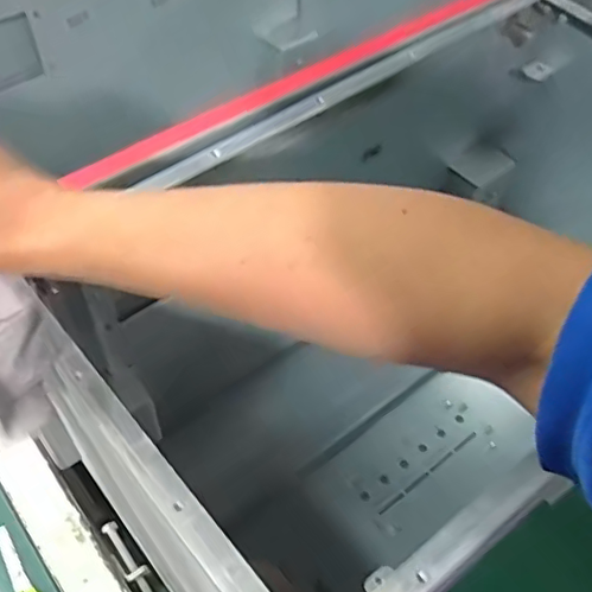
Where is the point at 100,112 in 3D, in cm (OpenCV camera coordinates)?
(-24.7, -22.5, 85.8)

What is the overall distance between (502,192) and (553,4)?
0.200 metres

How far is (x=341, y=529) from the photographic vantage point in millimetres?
617

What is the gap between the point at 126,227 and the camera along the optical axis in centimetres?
24.8

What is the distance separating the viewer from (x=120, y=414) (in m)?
0.339

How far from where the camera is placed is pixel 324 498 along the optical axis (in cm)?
63.3

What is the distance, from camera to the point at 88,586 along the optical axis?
1.848ft

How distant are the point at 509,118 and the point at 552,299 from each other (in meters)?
0.529

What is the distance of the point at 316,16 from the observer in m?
0.861

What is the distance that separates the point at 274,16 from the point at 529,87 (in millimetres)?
337

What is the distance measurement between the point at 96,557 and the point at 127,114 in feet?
1.797

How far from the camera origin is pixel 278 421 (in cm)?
65.8

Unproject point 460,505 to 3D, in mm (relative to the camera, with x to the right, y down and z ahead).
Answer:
(161, 208, 632)

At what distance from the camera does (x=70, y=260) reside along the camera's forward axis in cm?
24.6

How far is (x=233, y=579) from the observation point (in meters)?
0.288

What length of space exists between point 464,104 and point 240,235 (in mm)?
489

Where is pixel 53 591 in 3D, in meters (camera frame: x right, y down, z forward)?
(-0.217, 0.265, 0.560)

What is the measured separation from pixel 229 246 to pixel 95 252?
49mm
